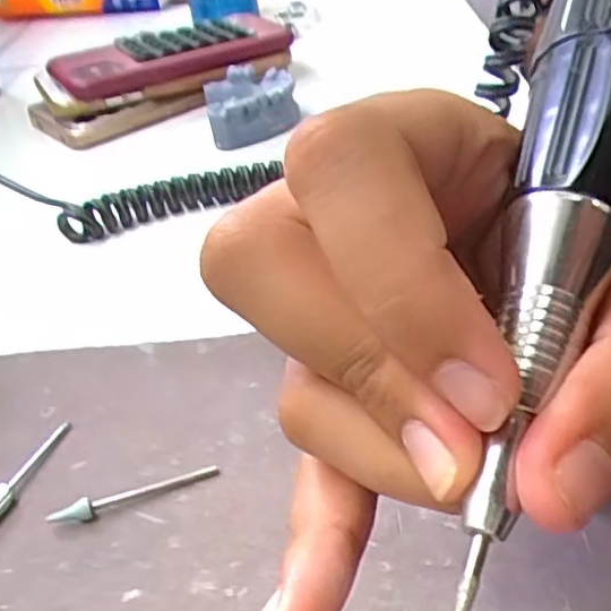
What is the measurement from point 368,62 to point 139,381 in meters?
0.66

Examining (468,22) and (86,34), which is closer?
(86,34)

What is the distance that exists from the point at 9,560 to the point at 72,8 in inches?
22.77

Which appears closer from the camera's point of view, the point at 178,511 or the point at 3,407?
the point at 178,511

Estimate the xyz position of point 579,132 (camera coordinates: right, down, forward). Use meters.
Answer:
(0.045, -0.028, 0.119)

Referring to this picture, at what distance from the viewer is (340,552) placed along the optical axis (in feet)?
0.38

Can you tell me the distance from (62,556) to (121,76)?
0.32 m

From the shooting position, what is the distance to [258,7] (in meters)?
0.65

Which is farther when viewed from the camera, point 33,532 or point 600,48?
point 33,532

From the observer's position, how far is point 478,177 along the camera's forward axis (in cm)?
12.9

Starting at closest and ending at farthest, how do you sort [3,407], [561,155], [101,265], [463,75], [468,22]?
1. [561,155]
2. [3,407]
3. [101,265]
4. [468,22]
5. [463,75]

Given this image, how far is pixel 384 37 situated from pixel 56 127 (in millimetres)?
462

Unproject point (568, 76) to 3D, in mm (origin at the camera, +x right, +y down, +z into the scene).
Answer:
(45, -39, 125)

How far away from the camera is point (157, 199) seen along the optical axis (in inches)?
14.06

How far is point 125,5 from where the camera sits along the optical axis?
0.68m

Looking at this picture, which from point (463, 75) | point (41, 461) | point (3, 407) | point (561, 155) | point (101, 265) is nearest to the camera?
point (561, 155)

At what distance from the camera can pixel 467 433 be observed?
0.333 ft

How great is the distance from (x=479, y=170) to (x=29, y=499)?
0.17 metres

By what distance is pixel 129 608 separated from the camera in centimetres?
19.1

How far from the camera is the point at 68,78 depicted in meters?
0.44

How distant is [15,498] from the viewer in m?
0.22

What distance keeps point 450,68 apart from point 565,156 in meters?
0.83

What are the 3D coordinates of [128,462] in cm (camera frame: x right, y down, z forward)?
(-5.5, 4.9, 23.2)
